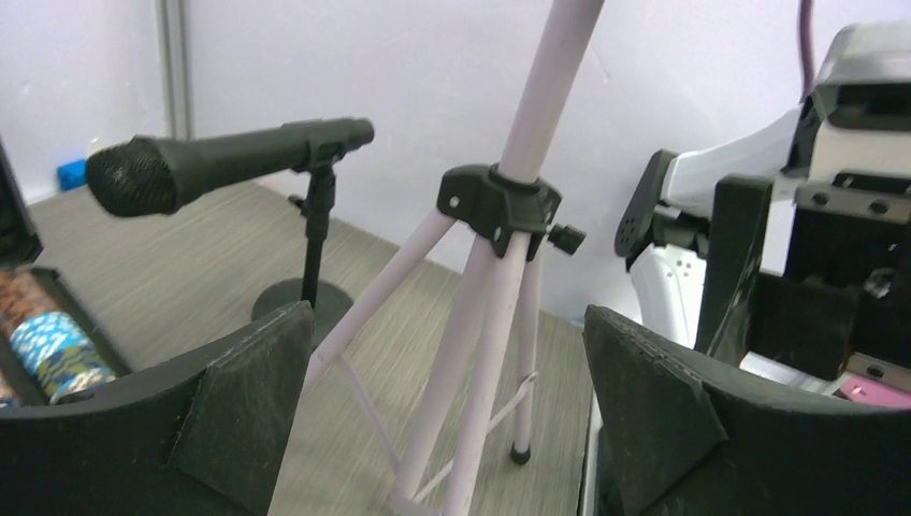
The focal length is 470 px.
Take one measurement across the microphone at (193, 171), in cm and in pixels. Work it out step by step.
Actual size ~ 18.8 cm
Edges: (86, 181), (341, 158)
Apparent size = sqrt((341 - 86)**2 + (181 - 158)**2) = 256 px
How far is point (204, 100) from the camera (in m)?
0.713
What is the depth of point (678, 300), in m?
0.432
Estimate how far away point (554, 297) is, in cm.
70.3
